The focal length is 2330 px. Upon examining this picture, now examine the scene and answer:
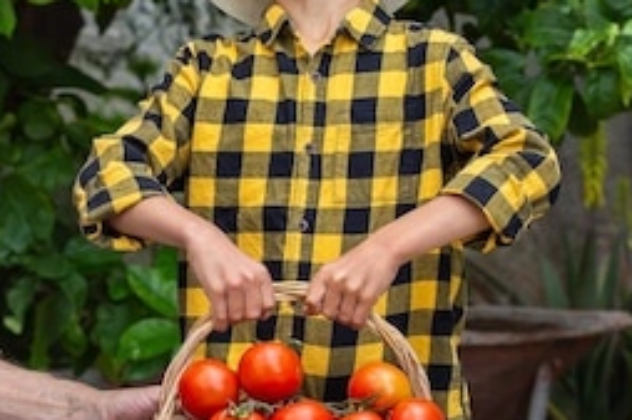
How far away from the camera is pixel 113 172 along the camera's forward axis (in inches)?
117

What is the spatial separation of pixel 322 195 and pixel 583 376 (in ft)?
7.08

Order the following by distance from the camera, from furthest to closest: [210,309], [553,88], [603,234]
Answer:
1. [603,234]
2. [553,88]
3. [210,309]

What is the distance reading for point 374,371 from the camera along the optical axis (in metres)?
2.77

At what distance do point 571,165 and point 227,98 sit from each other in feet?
9.72

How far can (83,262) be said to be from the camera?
3.91m

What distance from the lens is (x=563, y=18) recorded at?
3.76 metres

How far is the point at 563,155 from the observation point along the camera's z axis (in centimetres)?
591

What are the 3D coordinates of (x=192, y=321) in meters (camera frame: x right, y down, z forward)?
(-0.17, 0.15, 3.14)

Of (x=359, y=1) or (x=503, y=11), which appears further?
(x=503, y=11)

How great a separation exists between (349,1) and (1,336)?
1.34 m

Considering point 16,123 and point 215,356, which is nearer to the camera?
point 215,356

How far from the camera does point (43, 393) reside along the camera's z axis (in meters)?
2.90

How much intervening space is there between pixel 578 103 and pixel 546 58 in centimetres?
19

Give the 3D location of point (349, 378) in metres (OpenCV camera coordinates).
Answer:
(0.04, 0.22, 3.08)

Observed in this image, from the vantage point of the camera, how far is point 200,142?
3.11m

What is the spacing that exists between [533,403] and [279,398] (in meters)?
1.80

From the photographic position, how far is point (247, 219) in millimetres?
3096

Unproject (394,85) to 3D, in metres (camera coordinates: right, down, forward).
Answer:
(0.10, -0.16, 3.08)

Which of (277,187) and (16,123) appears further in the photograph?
(16,123)

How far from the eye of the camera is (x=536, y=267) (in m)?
5.78

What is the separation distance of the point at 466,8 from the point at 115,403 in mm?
1411

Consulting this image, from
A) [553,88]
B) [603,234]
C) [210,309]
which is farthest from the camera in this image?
[603,234]
